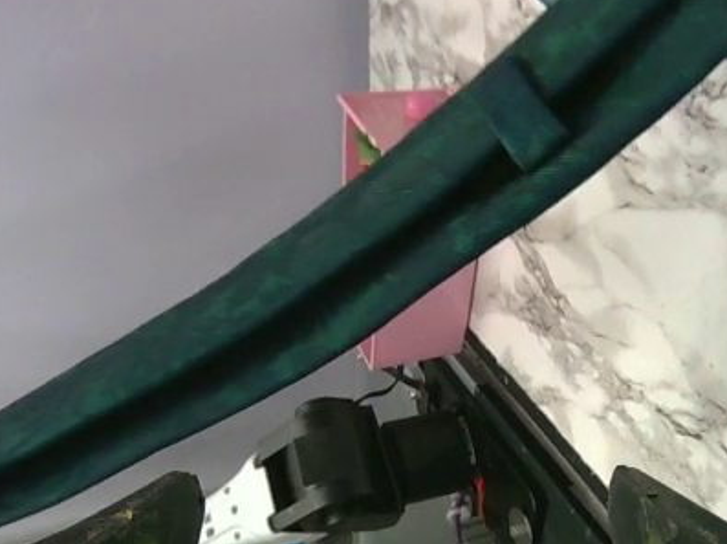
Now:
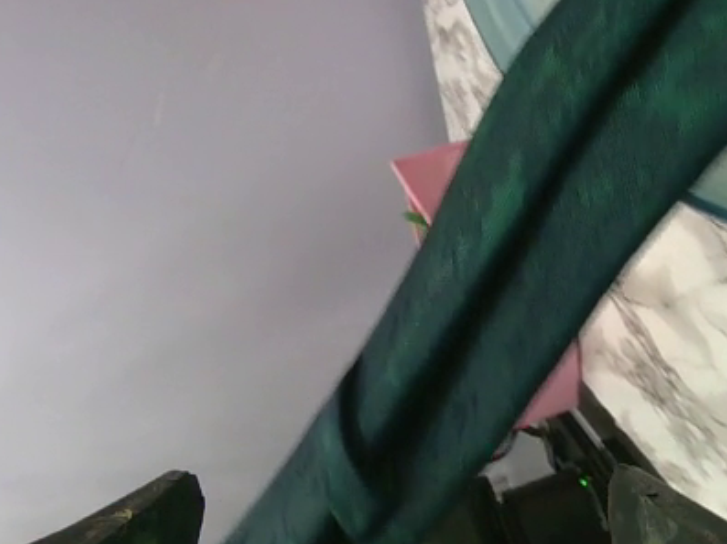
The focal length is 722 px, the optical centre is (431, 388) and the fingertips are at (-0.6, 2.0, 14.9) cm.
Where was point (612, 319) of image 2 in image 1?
[511, 261]
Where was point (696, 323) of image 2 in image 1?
[592, 248]
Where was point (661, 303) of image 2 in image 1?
[563, 236]
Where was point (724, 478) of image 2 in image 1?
[594, 387]
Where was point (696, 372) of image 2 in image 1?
[584, 294]
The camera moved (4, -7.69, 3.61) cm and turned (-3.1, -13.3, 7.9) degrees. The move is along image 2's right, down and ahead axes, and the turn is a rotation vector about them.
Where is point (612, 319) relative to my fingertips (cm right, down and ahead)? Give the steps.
Match in image 1: (511, 261)
Lens distortion: small
Without the rotation = (511, 261) rotated by (3.1, 13.3, -7.9) degrees = (667, 190)
Shift in y = 190 - 319 = -129 px
Pixels from centre = 190 - 388 = -198 px
Depth = (focal length * move down - pixels from centre * move ahead) / shift = (722 * (-7.69) - (-198) * 3.61) / (-129) = (-5552.18 - (-714.78)) / (-129) = -4837.4 / (-129) = 37.5 cm
Right of the camera = (x - centre x) * depth / focal length = (612 - 431) * 37.5 / 722 = 9.4 cm
Down from the camera = (y - centre y) * depth / focal length = (319 - 388) * 37.5 / 722 = -3.6 cm
From the fingertips = (right, down, depth) - fingertips = (9.4, -3.6, 37.5) - (-0.6, 2.0, 14.9) = (10.0, -5.6, 22.6) cm
Would the fingertips close on that exact spot? no
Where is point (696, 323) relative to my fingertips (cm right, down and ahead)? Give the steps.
Match in image 1: (592, 248)
Lens distortion: small
Without the rotation = (592, 248) rotated by (3.1, 13.3, -7.9) degrees = (758, 158)
Shift in y = 158 - 323 = -165 px
Pixels from centre = 158 - 388 = -230 px
Depth = (focal length * move down - pixels from centre * move ahead) / shift = (722 * (-7.69) - (-230) * 3.61) / (-165) = (-5552.18 - (-830.3)) / (-165) = -4721.88 / (-165) = 28.6 cm
Right of the camera = (x - centre x) * depth / focal length = (696 - 431) * 28.6 / 722 = 10.5 cm
Down from the camera = (y - centre y) * depth / focal length = (323 - 388) * 28.6 / 722 = -2.6 cm
From the fingertips = (right, down, depth) - fingertips = (10.5, -2.6, 28.6) - (-0.6, 2.0, 14.9) = (11.1, -4.6, 13.7) cm
Would the fingertips close on that exact spot? no
